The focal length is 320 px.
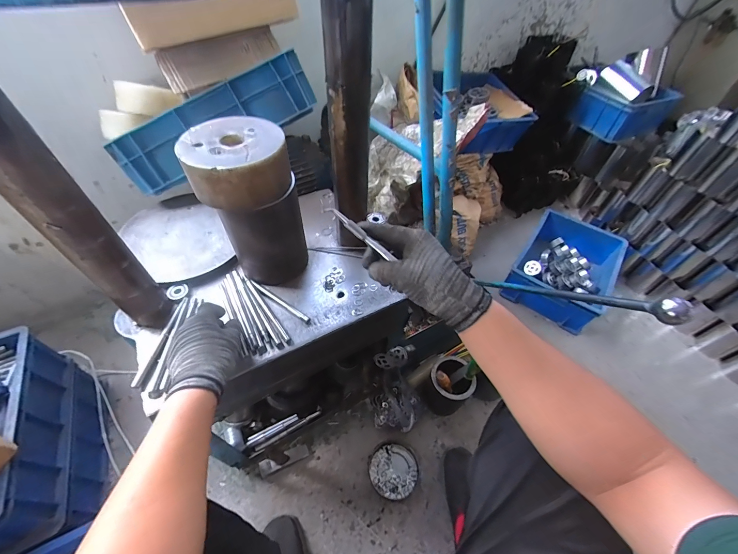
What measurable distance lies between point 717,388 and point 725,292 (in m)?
0.290

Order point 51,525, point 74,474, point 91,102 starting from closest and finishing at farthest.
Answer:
point 51,525 < point 74,474 < point 91,102

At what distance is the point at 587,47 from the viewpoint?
1.495 meters

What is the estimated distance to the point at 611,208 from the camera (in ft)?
4.167

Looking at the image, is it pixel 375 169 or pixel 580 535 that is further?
pixel 375 169

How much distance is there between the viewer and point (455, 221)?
3.741ft

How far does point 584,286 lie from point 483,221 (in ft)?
1.604

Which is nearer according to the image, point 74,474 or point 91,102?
point 74,474

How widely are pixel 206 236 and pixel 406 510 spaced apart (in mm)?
768

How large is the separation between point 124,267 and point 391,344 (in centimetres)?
53.4

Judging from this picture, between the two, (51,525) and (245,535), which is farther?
(51,525)

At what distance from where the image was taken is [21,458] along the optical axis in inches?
22.78

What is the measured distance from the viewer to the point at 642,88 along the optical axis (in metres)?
1.220

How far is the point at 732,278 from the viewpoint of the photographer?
2.998 ft

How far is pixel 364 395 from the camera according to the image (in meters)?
0.884

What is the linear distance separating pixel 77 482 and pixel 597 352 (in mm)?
1412

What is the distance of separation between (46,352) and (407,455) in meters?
0.892

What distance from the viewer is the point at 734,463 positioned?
89.0 cm

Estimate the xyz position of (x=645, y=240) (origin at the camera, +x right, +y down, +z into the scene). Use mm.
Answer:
(974, -128, 1115)

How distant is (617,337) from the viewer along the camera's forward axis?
1.019 m

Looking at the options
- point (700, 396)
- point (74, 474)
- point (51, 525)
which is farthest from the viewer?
point (700, 396)

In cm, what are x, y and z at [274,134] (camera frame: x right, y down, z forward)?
(-13.9, -20.9, 46.5)

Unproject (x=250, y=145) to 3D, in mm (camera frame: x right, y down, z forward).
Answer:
(-165, -183, 444)
